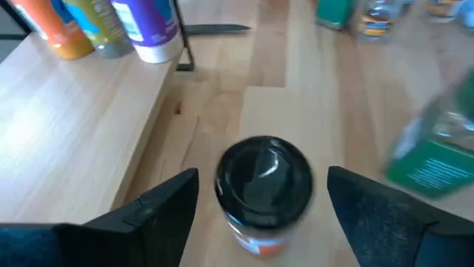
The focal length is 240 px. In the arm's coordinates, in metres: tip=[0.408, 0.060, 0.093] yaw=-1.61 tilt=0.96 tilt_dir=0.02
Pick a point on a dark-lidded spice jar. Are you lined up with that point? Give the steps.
Dark-lidded spice jar: pixel (264, 176)
Spot straight below the gripper: (260, 177)
Offset right in the picture ≈ 0.001 m
Offset up in the picture ≈ -0.002 m
Picture right, in the arm's axes = (cos(yaw), sin(yaw)) = (cos(-1.61), sin(-1.61)) = (-0.039, -0.999)
Picture up, in the arm's axes = (-sin(yaw), cos(yaw)) = (0.999, -0.039)
Move = offset right × picture right + offset up × picture up = 0.001 × (-0.039, -0.999) + (-0.002) × (0.999, -0.039) = (-0.002, -0.001) m
Goal = tip + move = (0.408, 0.060) + (-0.002, -0.001) = (0.406, 0.059) m
Length of the move = √((-0.002)² + (-0.001)²) = 0.002 m
Lined up (within 0.02 m)? 0.002 < 0.02, so yes
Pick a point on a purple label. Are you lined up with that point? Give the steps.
Purple label: pixel (147, 18)
Spot straight below the gripper: (260, 177)
Offset right in the picture ≈ -0.086 m
Offset up in the picture ≈ 0.147 m
Picture right, in the arm's axes = (cos(yaw), sin(yaw)) = (cos(-1.61), sin(-1.61)) = (-0.039, -0.999)
Picture up, in the arm's axes = (-sin(yaw), cos(yaw)) = (0.999, -0.039)
Move = offset right × picture right + offset up × picture up = -0.086 × (-0.039, -0.999) + 0.147 × (0.999, -0.039) = (0.150, 0.080) m
Goal = tip + move = (0.408, 0.060) + (0.150, 0.080) = (0.558, 0.140) m
Length of the move = √(0.150² + 0.080²) = 0.170 m
Lined up (within 0.02 m)? 0.170 ≥ 0.02, so no
